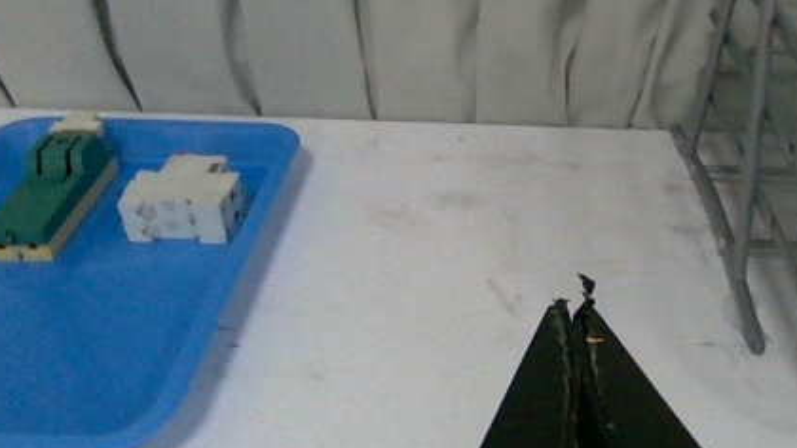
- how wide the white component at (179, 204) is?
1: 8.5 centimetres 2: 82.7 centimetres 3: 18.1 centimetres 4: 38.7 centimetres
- 1
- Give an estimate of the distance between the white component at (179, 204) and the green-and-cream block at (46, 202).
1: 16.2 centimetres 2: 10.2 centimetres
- 2
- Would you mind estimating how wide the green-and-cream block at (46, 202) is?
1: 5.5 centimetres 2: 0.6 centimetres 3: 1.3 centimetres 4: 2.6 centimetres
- 1
